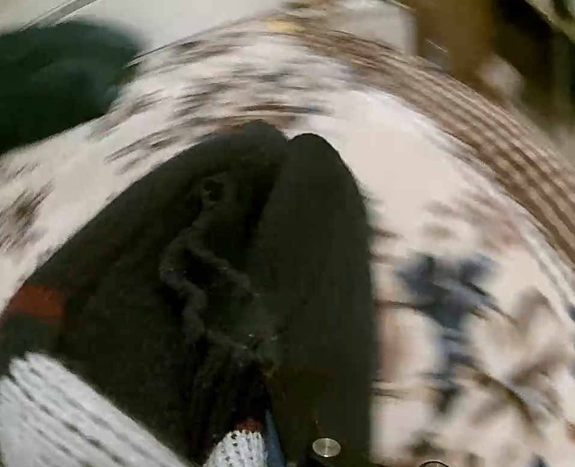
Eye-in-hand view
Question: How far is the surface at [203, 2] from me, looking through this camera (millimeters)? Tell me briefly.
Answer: In camera coordinates, the surface at [203, 2] has a depth of 1191 mm.

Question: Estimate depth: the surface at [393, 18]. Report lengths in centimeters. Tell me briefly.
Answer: The surface at [393, 18] is at a depth of 119.9 cm.

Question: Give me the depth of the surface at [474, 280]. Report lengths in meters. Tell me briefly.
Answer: The surface at [474, 280] appears at a camera distance of 0.365 m.

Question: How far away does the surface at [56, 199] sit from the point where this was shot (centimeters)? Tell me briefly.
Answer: The camera sees the surface at [56, 199] at a depth of 64.0 cm.

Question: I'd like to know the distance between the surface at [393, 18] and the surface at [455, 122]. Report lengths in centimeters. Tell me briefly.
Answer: The surface at [393, 18] and the surface at [455, 122] sit about 86.9 cm from each other.

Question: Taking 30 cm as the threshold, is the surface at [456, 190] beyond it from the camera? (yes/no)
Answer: yes

